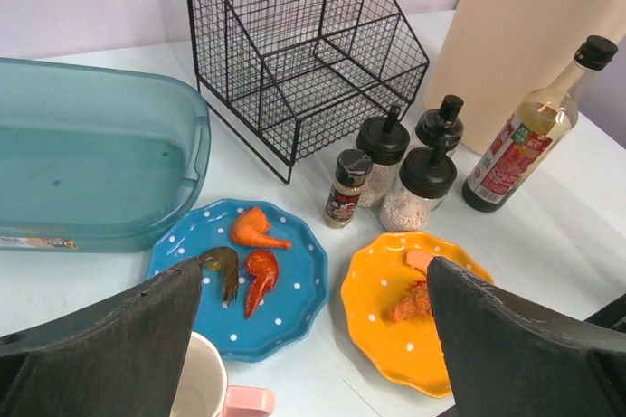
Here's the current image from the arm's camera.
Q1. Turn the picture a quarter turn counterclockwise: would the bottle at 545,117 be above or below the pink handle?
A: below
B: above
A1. B

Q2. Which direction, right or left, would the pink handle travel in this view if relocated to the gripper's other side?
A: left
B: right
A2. B

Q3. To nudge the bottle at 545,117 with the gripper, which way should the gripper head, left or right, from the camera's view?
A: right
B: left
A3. A

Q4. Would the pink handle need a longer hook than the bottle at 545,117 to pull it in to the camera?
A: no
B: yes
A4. A

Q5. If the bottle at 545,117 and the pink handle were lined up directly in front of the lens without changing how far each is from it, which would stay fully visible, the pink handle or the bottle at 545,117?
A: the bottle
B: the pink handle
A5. B

